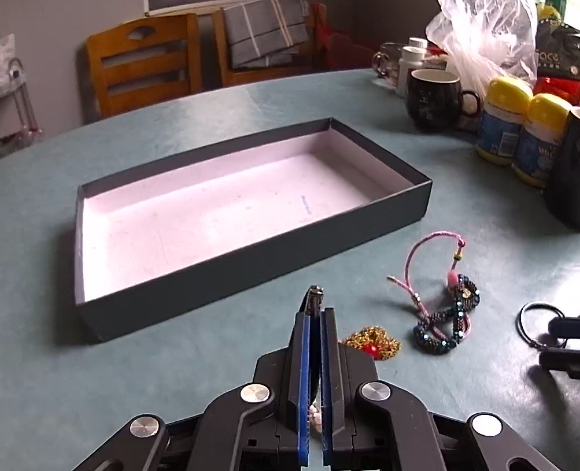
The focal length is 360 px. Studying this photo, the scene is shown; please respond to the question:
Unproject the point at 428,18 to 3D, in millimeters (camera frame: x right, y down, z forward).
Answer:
(469, -765, 1010)

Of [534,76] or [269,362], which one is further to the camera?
[534,76]

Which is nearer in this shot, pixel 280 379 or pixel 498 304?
pixel 280 379

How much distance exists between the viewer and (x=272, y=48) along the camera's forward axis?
1.144 m

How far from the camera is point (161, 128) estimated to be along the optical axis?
1.692 feet

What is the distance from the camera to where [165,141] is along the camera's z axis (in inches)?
18.76

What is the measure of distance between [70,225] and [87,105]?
1.116 meters

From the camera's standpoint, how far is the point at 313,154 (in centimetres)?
42.0

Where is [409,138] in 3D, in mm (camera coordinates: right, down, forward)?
(163, -134, 457)

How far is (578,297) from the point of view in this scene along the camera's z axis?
226 mm

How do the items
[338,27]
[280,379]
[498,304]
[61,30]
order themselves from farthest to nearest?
[338,27] > [61,30] > [498,304] > [280,379]

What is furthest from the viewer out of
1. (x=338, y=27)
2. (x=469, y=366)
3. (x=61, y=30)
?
(x=338, y=27)

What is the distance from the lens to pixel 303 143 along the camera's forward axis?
41.0 cm

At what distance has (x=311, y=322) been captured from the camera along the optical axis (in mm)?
118

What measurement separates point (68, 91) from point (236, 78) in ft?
2.183

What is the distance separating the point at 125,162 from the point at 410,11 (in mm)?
1169

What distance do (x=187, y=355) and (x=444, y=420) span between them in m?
0.182

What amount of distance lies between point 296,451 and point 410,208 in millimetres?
262

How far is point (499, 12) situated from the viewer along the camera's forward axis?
1.245 feet

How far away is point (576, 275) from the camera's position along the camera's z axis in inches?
9.68

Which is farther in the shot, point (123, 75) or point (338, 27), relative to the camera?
point (338, 27)

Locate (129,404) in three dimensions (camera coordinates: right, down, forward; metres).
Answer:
(-0.101, 0.104, 0.187)
